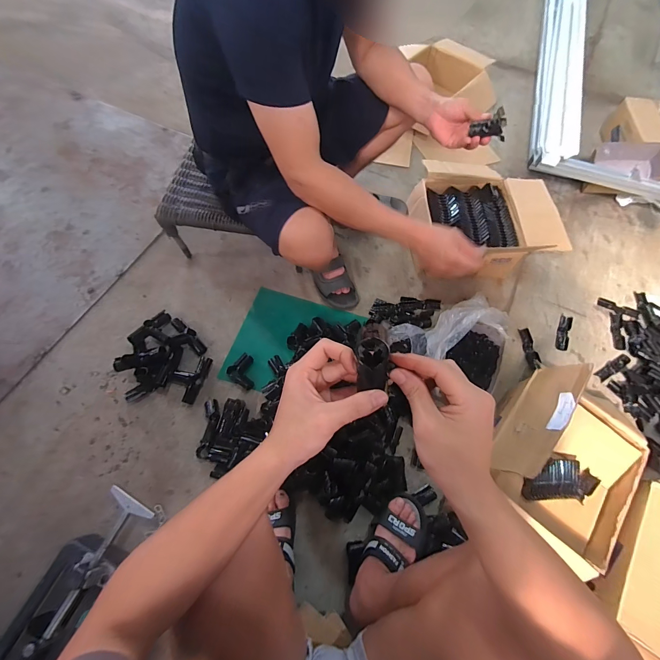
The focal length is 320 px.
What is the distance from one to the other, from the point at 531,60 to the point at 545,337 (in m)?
1.505

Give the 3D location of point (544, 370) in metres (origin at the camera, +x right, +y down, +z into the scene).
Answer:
(0.526, 0.099, 0.787)

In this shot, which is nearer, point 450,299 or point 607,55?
point 450,299

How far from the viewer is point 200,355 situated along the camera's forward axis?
914mm

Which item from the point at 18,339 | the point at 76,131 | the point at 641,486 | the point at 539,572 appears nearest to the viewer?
the point at 539,572

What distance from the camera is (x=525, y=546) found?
0.905ft

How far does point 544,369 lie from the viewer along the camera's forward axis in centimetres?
79.3

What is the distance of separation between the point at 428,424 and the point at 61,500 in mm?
897

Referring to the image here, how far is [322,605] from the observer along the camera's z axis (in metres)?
0.688

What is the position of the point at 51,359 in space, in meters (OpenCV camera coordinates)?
(-0.776, 0.083, 0.895)

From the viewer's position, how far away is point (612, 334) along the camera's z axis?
100.0cm

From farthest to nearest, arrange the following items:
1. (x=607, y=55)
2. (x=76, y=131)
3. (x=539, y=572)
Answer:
(x=607, y=55)
(x=76, y=131)
(x=539, y=572)

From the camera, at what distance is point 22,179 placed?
3.691 ft

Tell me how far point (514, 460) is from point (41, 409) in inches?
44.69

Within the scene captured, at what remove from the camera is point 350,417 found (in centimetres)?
30.3

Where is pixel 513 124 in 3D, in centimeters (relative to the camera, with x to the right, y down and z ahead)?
(81.0, -90.9, 142.3)

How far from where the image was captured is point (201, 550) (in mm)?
306

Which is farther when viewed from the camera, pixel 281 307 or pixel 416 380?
pixel 281 307

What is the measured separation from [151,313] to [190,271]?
17.8 cm

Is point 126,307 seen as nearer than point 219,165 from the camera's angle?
No

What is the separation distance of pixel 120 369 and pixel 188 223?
1.431 ft

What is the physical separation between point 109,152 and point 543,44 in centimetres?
197.9

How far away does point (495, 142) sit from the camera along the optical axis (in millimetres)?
1375
